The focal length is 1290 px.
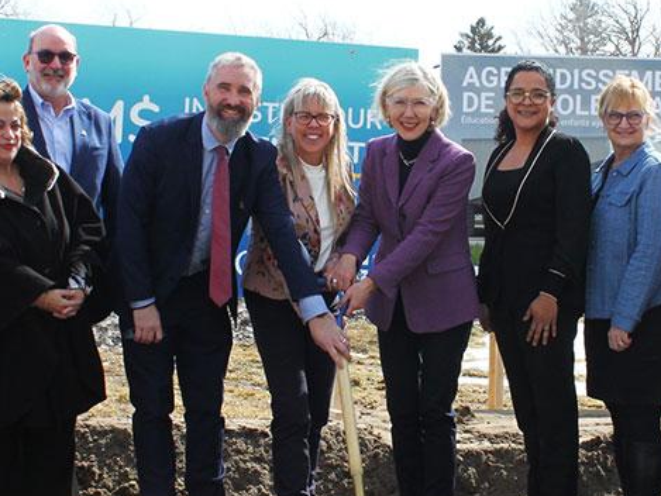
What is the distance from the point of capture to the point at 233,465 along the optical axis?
5893mm

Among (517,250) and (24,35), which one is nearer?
(517,250)

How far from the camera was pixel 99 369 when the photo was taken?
522cm

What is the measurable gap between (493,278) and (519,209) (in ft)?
1.09

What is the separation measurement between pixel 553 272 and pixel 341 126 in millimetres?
1108

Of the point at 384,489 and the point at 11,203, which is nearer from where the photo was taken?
the point at 11,203

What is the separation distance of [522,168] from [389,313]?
2.58 feet

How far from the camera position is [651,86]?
10834 mm

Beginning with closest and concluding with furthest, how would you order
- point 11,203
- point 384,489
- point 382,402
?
1. point 11,203
2. point 384,489
3. point 382,402

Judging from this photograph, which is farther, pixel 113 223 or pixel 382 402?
pixel 382 402

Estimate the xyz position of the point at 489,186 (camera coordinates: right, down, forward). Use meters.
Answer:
(0.65, -0.25, 5.19)

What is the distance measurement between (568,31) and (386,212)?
2036 inches

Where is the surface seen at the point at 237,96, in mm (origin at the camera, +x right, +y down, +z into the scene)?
(-360, -592, 5025)

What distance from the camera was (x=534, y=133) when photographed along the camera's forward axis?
5.17 meters

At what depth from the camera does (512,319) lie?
5179 mm

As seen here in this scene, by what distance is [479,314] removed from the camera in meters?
5.27

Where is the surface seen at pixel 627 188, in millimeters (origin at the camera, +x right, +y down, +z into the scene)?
(1194, -240, 5098)

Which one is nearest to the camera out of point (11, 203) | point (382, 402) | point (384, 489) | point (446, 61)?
point (11, 203)

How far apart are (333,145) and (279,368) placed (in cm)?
95

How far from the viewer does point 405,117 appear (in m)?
5.09

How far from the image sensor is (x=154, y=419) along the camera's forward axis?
17.0 ft

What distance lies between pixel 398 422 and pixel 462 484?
812 millimetres

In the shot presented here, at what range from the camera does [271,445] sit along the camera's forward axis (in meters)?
5.83
